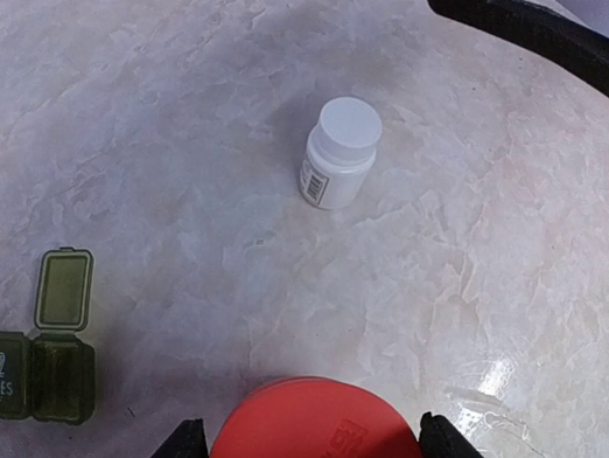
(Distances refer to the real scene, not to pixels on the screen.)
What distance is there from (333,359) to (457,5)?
16.2cm

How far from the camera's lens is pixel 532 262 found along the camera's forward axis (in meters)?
0.23

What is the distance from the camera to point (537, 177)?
0.834 ft

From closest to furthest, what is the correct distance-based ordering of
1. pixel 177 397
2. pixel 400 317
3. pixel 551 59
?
pixel 551 59, pixel 177 397, pixel 400 317

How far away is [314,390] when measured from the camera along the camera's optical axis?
0.09 meters

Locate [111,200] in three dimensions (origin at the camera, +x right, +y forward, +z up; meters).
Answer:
(-0.107, 0.212, 0.016)

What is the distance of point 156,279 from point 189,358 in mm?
43

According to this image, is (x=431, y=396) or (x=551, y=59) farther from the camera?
(x=431, y=396)

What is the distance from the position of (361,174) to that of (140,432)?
0.16 meters

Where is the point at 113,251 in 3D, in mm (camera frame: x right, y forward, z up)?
(-100, 202, -12)

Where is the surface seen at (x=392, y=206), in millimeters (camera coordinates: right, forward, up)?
(50, 231, 13)

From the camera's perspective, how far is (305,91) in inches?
10.05

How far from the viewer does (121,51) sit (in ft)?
0.83

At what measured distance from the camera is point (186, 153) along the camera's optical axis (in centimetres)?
22.8

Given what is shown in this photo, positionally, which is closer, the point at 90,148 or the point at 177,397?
the point at 177,397

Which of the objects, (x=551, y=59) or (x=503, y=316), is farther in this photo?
(x=503, y=316)

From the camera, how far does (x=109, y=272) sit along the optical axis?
0.20 metres

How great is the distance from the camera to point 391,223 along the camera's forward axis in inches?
8.91

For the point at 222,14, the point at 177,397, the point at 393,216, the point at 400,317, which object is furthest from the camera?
the point at 222,14

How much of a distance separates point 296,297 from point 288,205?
5.1 centimetres

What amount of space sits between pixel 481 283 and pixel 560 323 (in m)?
0.06

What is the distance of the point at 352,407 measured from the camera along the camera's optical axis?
0.280ft

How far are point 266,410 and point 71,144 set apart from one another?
0.703 feet
